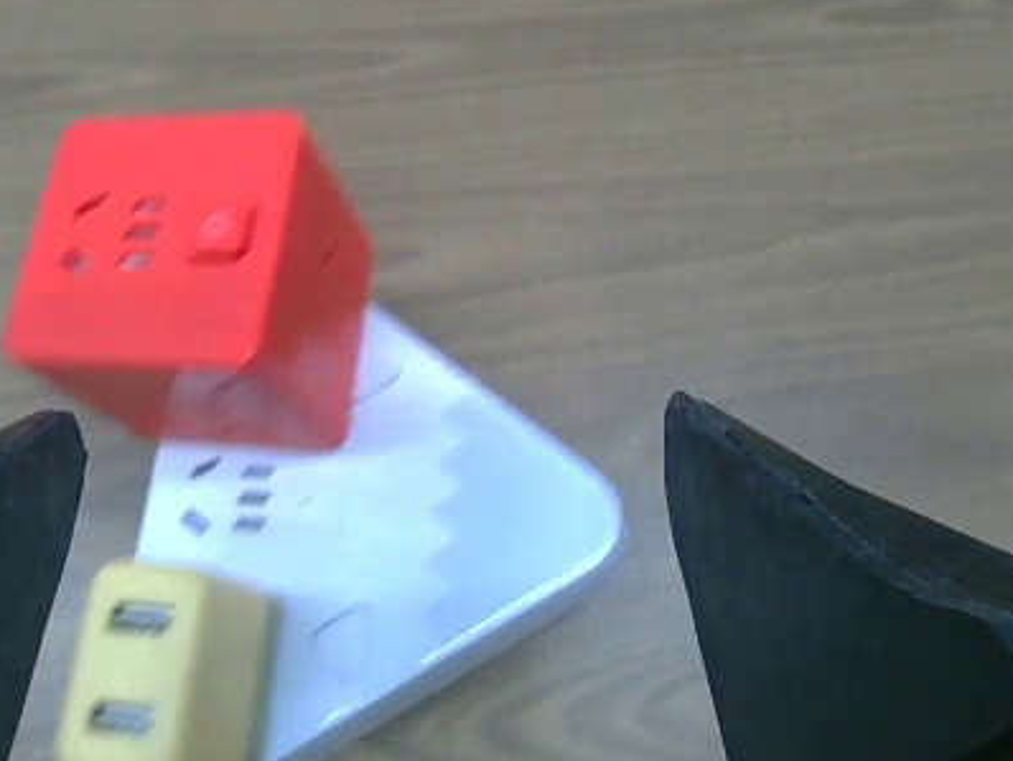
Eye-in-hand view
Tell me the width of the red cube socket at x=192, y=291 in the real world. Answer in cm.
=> 8.1 cm.
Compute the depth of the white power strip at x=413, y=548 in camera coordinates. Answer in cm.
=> 22.9 cm.
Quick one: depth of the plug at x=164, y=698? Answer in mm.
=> 181 mm.
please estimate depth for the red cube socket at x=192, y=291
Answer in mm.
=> 198 mm.
